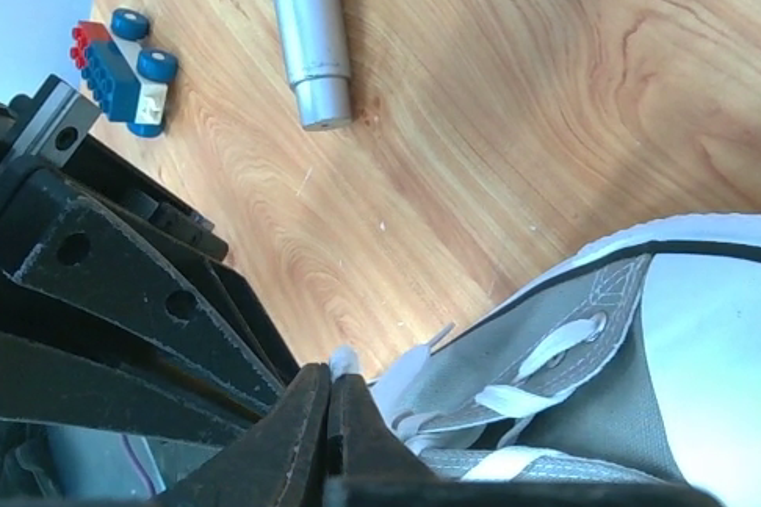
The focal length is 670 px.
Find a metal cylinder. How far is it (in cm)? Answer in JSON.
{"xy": [318, 49], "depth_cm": 31.4}
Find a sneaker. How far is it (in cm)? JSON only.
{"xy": [733, 357], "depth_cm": 15.9}
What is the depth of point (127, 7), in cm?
55.8
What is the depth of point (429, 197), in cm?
29.8
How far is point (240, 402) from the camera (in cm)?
18.1
